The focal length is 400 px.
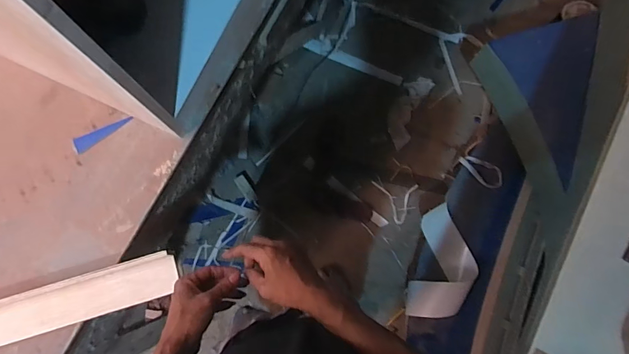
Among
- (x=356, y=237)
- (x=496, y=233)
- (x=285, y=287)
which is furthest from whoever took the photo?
(x=356, y=237)

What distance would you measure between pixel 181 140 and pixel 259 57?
0.328 meters

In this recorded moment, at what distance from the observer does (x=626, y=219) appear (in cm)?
63.1

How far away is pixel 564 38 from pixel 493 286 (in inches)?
31.38

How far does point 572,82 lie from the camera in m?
1.125

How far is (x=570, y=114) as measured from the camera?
43.57 inches

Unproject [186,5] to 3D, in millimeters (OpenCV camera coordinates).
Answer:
(-229, -309, 714)

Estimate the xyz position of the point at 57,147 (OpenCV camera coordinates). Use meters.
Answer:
(-0.465, -0.054, 0.718)

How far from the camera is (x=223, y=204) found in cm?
151.5

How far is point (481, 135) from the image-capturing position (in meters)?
1.499

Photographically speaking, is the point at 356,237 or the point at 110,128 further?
the point at 356,237

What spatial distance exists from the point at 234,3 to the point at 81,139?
373mm

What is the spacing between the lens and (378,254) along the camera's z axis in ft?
4.878

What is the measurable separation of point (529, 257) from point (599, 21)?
0.757 metres

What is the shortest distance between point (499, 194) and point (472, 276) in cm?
30.4

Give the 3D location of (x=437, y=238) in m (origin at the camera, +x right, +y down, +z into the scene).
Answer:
(0.423, 0.213, 1.366)

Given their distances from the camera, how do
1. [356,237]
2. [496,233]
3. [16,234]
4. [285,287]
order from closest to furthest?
[285,287]
[16,234]
[496,233]
[356,237]

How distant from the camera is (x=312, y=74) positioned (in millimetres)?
1570

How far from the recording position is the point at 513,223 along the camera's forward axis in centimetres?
129.6

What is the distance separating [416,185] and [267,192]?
57.2 cm

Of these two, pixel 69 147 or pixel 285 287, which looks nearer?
pixel 285 287

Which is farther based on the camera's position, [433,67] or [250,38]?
[433,67]

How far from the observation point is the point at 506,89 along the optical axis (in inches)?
50.39
